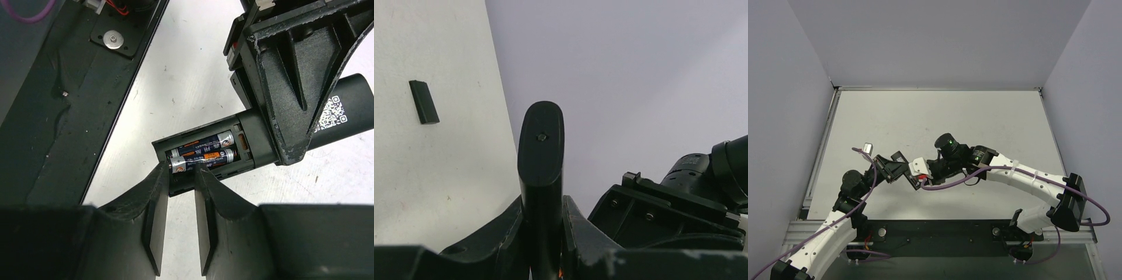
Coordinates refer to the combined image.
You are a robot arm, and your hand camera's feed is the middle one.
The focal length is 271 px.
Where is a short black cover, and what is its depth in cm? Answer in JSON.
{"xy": [423, 102], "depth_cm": 39.0}
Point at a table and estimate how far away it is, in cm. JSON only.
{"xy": [406, 179], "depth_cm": 33.9}
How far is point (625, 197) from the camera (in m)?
0.22
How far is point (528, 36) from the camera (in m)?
0.80
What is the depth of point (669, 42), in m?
0.77
